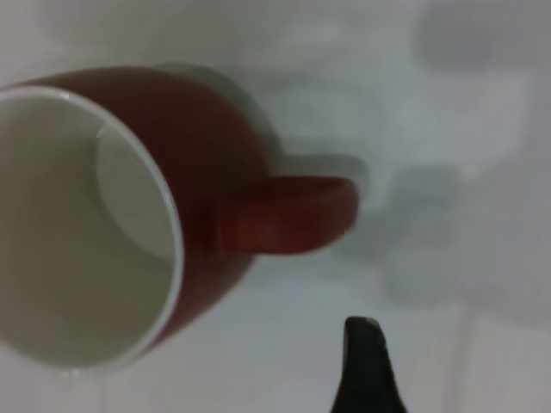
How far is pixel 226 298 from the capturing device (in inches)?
8.57

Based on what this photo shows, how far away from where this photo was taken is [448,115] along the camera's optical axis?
0.609 ft

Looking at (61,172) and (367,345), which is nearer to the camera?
(367,345)

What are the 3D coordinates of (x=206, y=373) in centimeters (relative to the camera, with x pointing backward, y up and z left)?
(-22.7, -7.1, 2.8)

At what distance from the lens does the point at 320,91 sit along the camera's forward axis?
19.3cm

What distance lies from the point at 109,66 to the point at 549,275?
18.2 cm

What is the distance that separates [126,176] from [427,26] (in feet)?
0.427

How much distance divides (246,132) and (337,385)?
0.111 metres

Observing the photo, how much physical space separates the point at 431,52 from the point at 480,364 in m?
0.117

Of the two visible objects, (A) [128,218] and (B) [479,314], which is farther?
(A) [128,218]

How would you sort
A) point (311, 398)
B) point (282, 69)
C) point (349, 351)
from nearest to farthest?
1. point (349, 351)
2. point (282, 69)
3. point (311, 398)

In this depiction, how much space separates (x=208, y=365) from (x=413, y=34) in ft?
0.508

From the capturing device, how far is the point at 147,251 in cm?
22.4

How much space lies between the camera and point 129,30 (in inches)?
8.04

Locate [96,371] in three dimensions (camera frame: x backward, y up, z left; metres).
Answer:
(-0.150, -0.046, 0.049)

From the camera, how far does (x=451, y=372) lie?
0.203 m

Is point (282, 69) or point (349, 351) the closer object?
point (349, 351)

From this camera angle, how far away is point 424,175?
0.191 meters

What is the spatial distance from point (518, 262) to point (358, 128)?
7.5cm

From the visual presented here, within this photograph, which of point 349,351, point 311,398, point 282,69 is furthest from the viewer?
point 311,398

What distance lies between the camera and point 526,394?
7.81 inches

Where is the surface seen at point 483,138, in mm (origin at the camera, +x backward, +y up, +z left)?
(-185, 25, -74)

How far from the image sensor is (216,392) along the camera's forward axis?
228 millimetres
